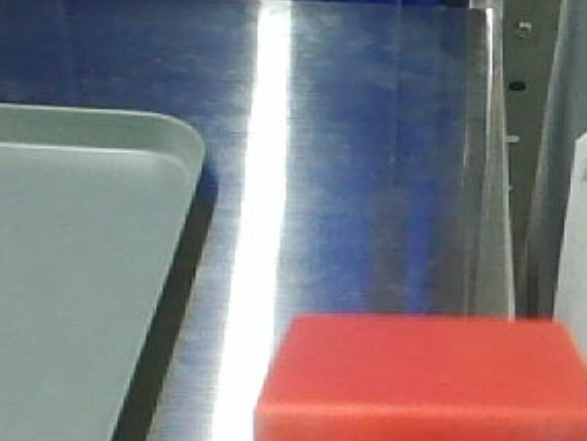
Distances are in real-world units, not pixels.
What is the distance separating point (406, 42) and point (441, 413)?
1.547 feet

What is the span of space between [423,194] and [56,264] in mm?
153

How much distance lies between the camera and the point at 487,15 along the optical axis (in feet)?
1.849

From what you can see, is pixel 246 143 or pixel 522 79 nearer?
pixel 246 143

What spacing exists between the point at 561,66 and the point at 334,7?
310 mm

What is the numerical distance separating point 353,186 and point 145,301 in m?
0.110

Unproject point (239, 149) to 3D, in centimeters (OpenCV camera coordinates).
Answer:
(-2.4, -3.3, 47.4)

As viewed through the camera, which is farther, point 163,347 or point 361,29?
point 361,29

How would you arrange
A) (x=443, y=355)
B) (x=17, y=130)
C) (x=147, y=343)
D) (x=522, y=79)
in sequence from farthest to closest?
(x=522, y=79) → (x=17, y=130) → (x=147, y=343) → (x=443, y=355)

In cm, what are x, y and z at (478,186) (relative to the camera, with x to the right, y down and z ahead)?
(8.2, -1.5, 44.6)

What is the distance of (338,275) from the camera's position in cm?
40.5

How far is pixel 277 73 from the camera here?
0.525 metres

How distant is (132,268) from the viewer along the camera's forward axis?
0.406 metres

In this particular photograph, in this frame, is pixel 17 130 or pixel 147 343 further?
pixel 17 130

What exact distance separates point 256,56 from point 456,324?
0.430 metres

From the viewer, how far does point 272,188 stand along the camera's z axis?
0.450m

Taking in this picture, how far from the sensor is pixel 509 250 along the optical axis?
41.4 centimetres

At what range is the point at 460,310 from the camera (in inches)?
15.24

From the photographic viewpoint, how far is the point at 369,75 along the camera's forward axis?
520 millimetres

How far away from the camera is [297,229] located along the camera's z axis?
42.8 cm

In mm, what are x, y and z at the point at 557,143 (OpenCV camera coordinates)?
(228, -68, 864)

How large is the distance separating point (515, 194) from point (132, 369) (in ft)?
1.850

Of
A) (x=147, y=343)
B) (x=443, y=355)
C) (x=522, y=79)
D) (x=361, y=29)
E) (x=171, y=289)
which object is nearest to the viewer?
(x=443, y=355)
